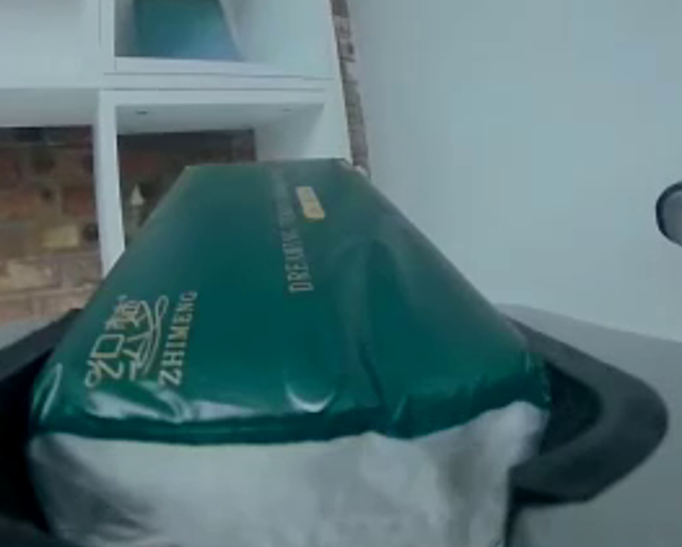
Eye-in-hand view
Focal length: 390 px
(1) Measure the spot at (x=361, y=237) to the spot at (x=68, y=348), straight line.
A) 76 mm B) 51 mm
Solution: A) 76 mm
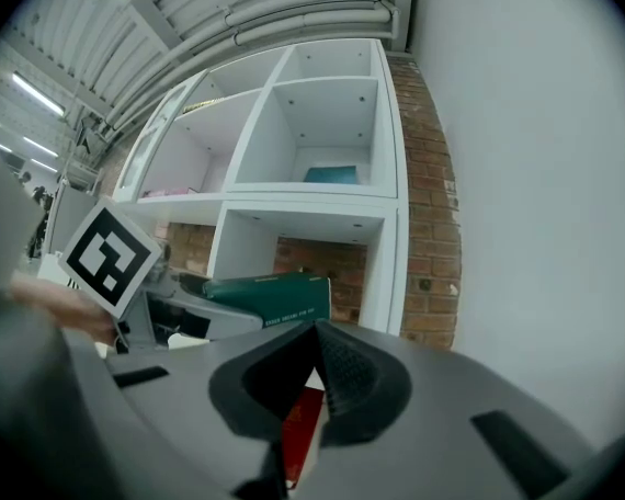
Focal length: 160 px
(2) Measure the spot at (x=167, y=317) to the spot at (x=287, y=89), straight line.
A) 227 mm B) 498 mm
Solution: B) 498 mm
